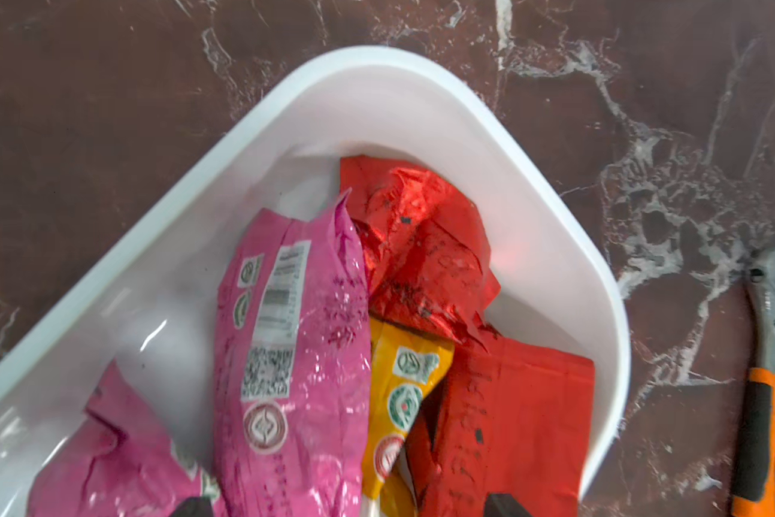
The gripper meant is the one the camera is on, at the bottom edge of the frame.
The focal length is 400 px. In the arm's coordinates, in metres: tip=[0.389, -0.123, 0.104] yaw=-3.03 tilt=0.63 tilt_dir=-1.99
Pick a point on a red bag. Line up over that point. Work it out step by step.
Red bag: at (433, 286)
Where the gripper would land: (310, 462)
Gap right in the picture ≈ 0.048 m
Gap up in the picture ≈ 0.052 m
Picture right, in the arm's axes = (cos(yaw), sin(yaw)) = (cos(-3.03), sin(-3.03)) = (-0.994, -0.111)
Picture up, in the arm's axes = (-sin(yaw), cos(yaw)) = (0.111, -0.994)
Move = gap right · picture right + gap up · picture up = 0.048 · (-0.994, -0.111) + 0.052 · (0.111, -0.994) = (-0.042, -0.057) m
New position = tip + move = (0.389, -0.123) + (-0.042, -0.057) = (0.347, -0.180) m
Distance to move = √((-0.042)² + (-0.057)²) = 0.071 m
Lined up to begin with (within 0.02 m)? 0.071 ≥ 0.02, so no
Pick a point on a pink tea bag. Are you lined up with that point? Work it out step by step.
Pink tea bag: at (294, 363)
Where the gripper would land: (310, 462)
Gap right in the picture ≈ -0.005 m
Gap up in the picture ≈ 0.029 m
Picture right, in the arm's axes = (cos(yaw), sin(yaw)) = (cos(-3.03), sin(-3.03)) = (-0.994, -0.111)
Picture up, in the arm's axes = (-sin(yaw), cos(yaw)) = (0.111, -0.994)
Move = gap right · picture right + gap up · picture up = -0.005 · (-0.994, -0.111) + 0.029 · (0.111, -0.994) = (0.008, -0.028) m
New position = tip + move = (0.389, -0.123) + (0.008, -0.028) = (0.397, -0.151) m
Distance to move = √(0.008² + (-0.028)²) = 0.029 m
Lined up (within 0.02 m)? 0.029 ≥ 0.02, so no
